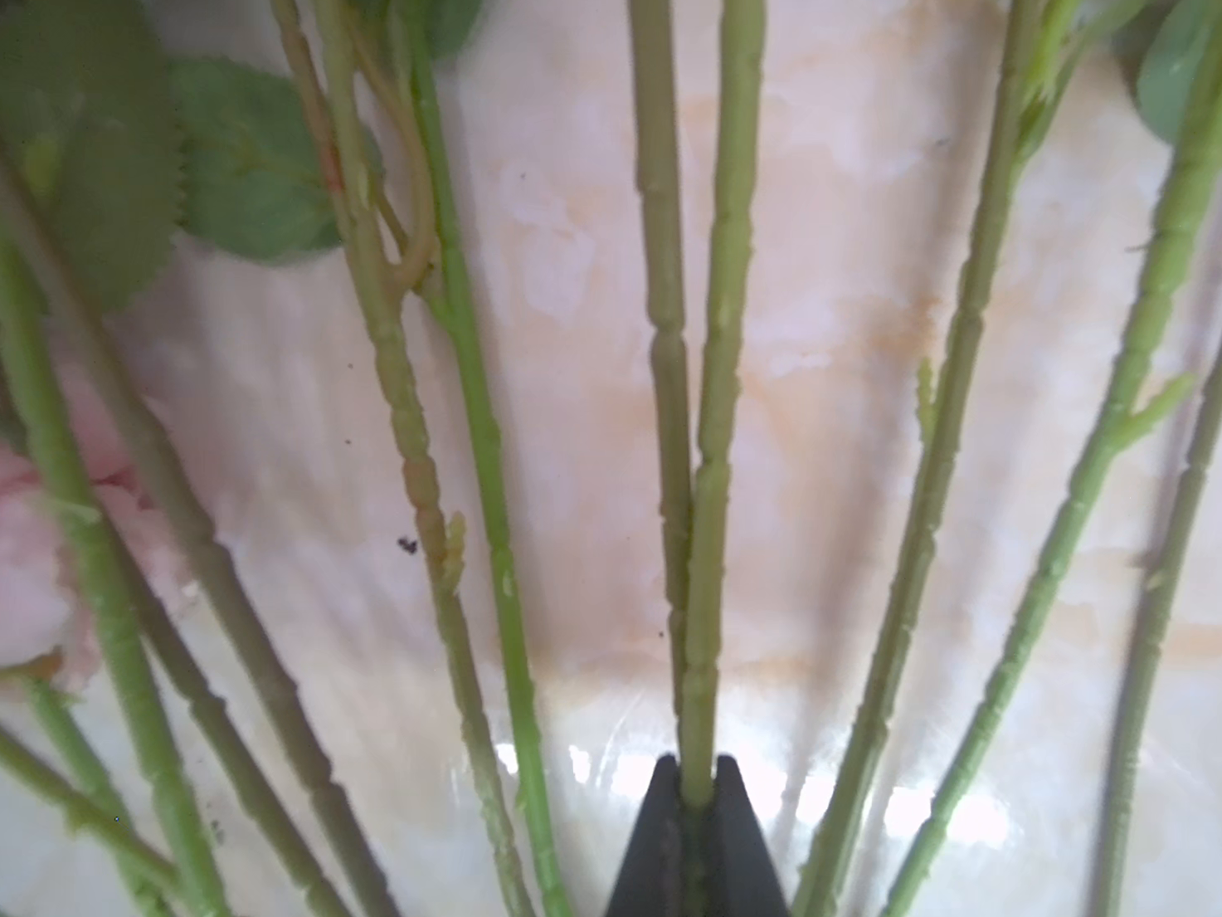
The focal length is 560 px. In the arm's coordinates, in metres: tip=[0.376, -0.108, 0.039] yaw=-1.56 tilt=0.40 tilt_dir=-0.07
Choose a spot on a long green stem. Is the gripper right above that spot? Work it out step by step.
Long green stem: at (1107, 900)
Going straight down, the gripper lands at: (682, 707)
Error right in the image ≈ 0.100 m
Error up in the image ≈ -0.045 m
Image right, in the arm's axes = (cos(yaw), sin(yaw)) = (cos(-1.56), sin(-1.56)) = (0.011, -1.000)
Image up, in the arm's axes = (-sin(yaw), cos(yaw)) = (1.000, 0.011)
Move = error right · image right + error up · image up = 0.100 · (0.011, -1.000) + (-0.045) · (1.000, 0.011) = (-0.044, -0.100) m
New position = tip + move = (0.376, -0.108) + (-0.044, -0.100) = (0.332, -0.208) m
Distance to move = √((-0.044)² + (-0.100)²) = 0.109 m
Lined up (within 0.02 m)? 0.109 ≥ 0.02, so no
